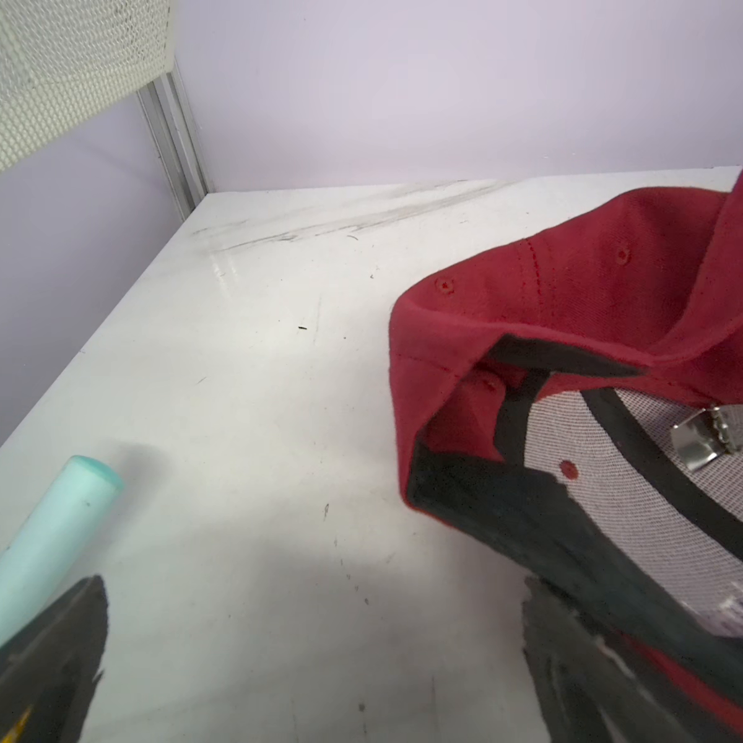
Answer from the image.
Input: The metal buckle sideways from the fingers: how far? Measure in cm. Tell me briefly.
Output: About 16 centimeters to the right, I think.
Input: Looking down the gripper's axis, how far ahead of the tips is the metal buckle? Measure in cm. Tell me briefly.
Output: Roughly 7 centimeters ahead of the tips.
